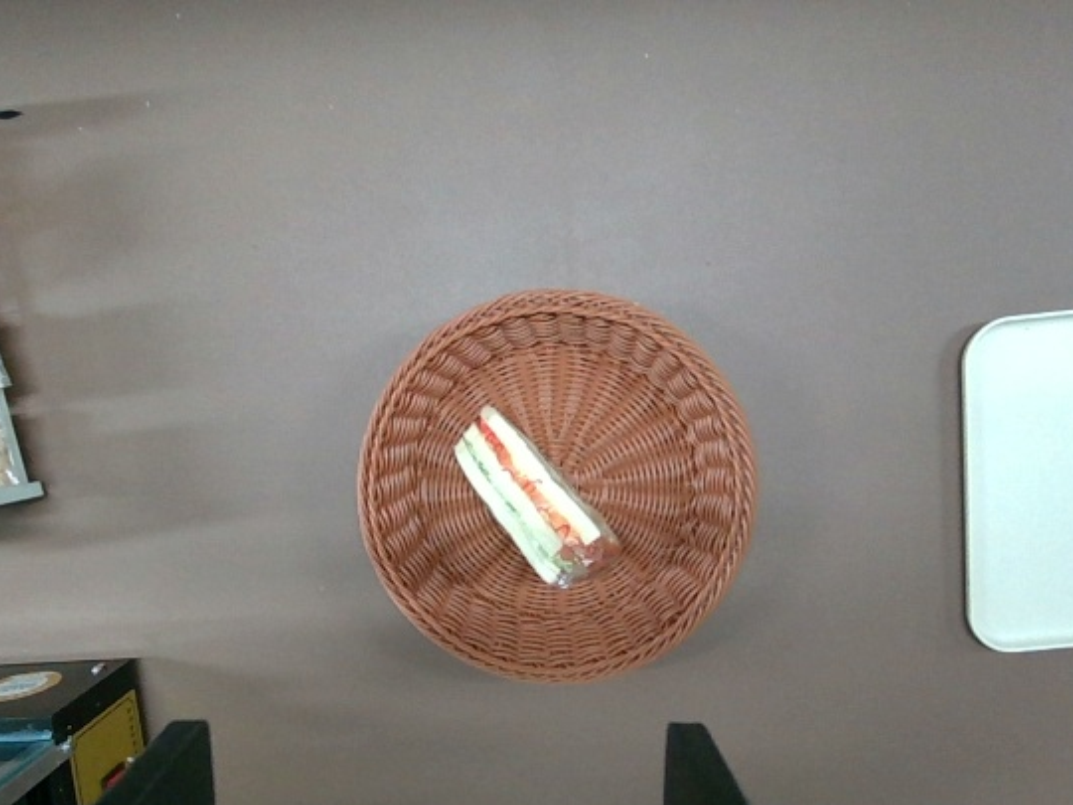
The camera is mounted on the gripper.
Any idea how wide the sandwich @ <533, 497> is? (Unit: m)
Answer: 0.054 m
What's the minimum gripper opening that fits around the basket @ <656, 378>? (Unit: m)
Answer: 0.294 m
